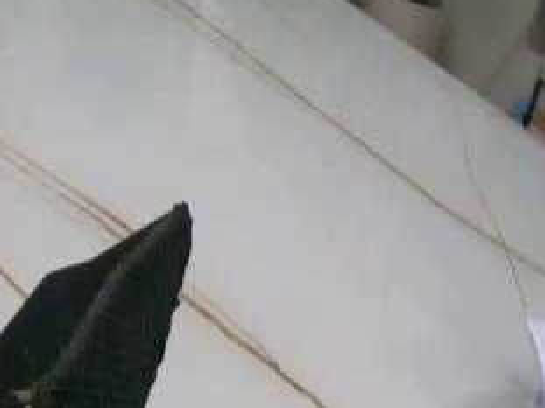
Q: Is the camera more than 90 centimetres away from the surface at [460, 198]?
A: no
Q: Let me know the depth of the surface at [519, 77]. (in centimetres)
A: It's 235.8 centimetres away.
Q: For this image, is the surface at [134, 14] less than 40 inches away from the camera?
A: yes
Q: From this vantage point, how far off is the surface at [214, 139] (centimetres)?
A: About 58.0 centimetres.
